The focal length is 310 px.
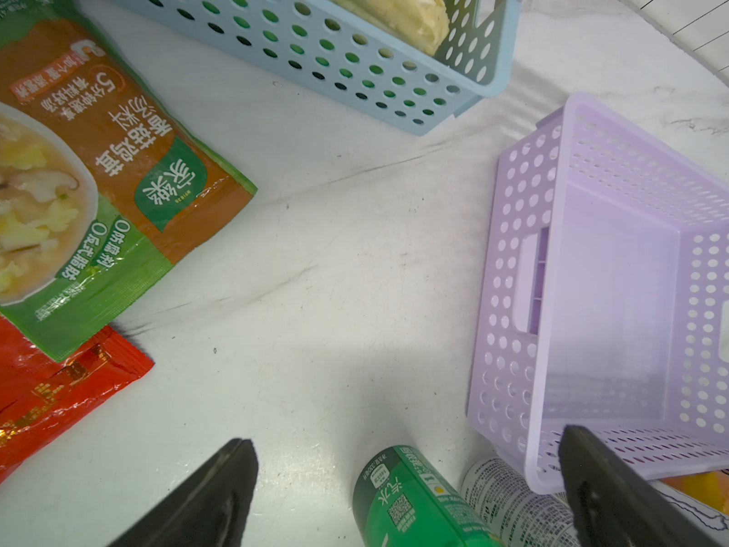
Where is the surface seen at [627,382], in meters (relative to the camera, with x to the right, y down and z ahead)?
(0.313, 0.121, 0.338)

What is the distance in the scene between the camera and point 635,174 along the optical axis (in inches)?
10.35

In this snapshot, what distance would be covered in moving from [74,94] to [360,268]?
0.576 feet

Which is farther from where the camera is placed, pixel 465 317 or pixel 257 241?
pixel 465 317

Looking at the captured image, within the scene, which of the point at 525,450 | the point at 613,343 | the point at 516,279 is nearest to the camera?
the point at 525,450

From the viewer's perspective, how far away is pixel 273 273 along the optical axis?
213 mm

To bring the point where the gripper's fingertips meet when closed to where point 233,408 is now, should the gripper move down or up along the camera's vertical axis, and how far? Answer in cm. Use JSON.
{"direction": "down", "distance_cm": 3.0}

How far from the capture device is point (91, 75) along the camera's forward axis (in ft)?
0.553

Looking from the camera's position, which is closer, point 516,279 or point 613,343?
point 516,279

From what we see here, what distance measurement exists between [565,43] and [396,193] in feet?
0.822

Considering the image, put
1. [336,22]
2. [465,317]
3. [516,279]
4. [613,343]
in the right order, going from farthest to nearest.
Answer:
1. [613,343]
2. [465,317]
3. [516,279]
4. [336,22]

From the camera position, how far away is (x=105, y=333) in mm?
178

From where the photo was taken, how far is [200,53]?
0.199m

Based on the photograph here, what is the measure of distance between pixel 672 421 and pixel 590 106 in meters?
0.358

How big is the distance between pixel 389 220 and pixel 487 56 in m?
0.117

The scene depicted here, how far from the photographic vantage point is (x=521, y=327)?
0.228 m

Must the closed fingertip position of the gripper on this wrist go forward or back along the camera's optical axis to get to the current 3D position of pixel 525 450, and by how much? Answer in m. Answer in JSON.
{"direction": "forward", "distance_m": 0.091}

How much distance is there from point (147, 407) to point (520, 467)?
0.756 feet

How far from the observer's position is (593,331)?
0.316m

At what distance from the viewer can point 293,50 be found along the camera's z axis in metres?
0.181

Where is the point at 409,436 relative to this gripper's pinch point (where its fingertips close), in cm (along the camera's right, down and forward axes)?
(2.9, 7.4, 15.2)

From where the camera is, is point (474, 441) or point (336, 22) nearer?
point (336, 22)

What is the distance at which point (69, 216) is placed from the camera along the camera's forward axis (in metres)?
0.165

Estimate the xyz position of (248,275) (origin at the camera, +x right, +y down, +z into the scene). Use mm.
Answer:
(-75, 1, 208)

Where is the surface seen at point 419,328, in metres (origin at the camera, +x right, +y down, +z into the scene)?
(0.047, 0.042, 0.249)

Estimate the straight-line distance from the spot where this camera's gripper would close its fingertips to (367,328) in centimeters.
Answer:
14.1

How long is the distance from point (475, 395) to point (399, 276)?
0.375 ft
